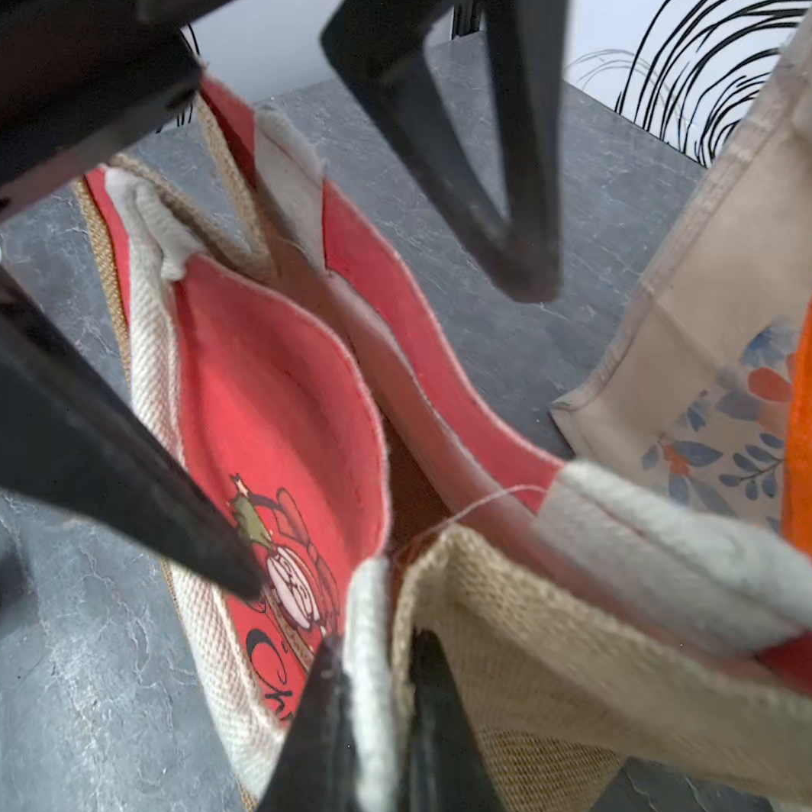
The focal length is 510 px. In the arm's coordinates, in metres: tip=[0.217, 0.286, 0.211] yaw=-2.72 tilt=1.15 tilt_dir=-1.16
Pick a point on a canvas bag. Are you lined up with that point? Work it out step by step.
Canvas bag: pixel (680, 615)
Where the gripper would land if it went straight down: (382, 659)
Gap right in the picture ≈ 0.045 m
Gap up in the picture ≈ 0.002 m
Picture right, in the arm's axes = (cos(yaw), sin(yaw)) = (cos(-2.72), sin(-2.72)) = (-0.912, -0.409)
Picture up, in the arm's axes = (-sin(yaw), cos(yaw)) = (0.409, -0.912)
Move = gap right · picture right + gap up · picture up = 0.045 · (-0.912, -0.409) + 0.002 · (0.409, -0.912) = (-0.040, -0.020) m
Goal = tip + move = (0.217, 0.286) + (-0.040, -0.020) = (0.177, 0.266) m
Length of the move = √((-0.040)² + (-0.020)²) = 0.045 m
Lined up (within 0.02 m)? 0.045 ≥ 0.02, so no
